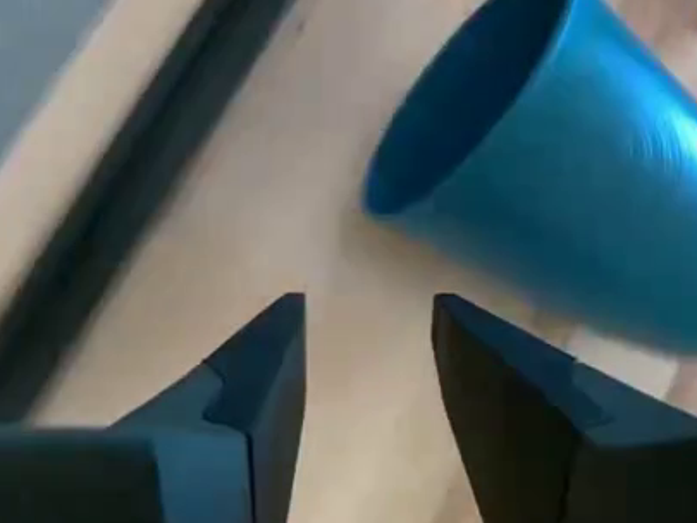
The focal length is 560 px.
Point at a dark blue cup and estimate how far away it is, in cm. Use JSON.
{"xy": [558, 167], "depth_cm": 12.9}
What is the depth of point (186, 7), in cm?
16.2
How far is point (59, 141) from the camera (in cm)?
15.5
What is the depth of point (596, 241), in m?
0.138
